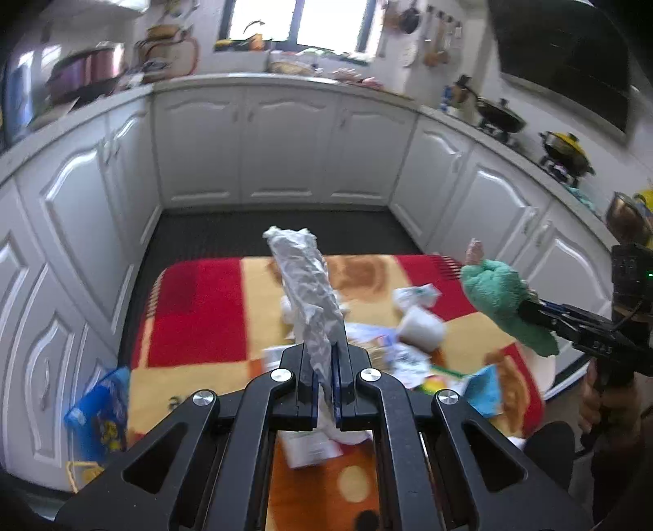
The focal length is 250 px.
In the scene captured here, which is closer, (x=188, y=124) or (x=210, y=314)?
(x=210, y=314)

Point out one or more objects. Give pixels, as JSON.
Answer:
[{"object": "blue packet", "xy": [102, 413]}, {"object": "crumpled white plastic bag", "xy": [304, 282]}]

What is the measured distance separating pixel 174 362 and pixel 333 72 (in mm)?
1438

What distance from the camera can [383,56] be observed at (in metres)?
1.281

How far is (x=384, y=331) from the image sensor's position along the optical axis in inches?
11.54

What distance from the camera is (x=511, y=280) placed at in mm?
169

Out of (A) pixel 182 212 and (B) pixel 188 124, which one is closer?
(B) pixel 188 124

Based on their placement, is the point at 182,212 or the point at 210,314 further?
the point at 182,212

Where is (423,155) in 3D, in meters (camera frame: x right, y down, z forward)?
(0.538, -0.605, 1.181)

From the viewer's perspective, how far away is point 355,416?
0.068 meters

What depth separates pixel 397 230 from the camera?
148.3 centimetres

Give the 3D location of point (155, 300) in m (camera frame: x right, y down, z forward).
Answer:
(-0.237, 0.047, 0.296)

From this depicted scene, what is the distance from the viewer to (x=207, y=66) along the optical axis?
1.079 metres

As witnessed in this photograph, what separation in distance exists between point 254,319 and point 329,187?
1219 millimetres

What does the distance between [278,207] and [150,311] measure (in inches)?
47.06

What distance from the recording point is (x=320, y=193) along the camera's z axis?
1415 millimetres

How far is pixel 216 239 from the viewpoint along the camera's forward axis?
1158 millimetres

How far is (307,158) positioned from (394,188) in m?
0.597
